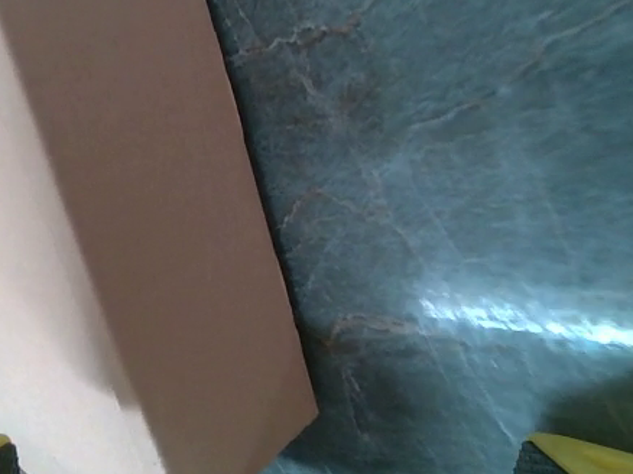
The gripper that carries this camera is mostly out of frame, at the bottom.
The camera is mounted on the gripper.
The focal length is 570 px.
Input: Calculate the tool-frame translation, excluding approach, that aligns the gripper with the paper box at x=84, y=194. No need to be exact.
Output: left: 3 centimeters and up: 4 centimeters
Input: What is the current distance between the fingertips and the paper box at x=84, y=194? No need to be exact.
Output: around 5 centimeters
